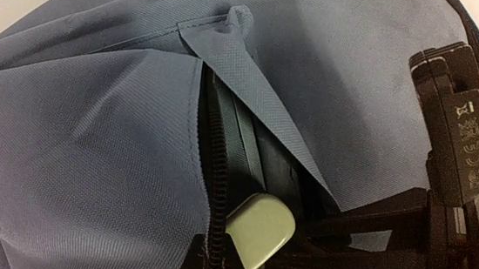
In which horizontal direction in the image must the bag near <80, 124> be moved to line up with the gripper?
Right
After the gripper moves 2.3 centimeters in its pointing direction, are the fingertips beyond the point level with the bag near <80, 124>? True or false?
False
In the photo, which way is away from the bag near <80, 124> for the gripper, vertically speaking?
Down
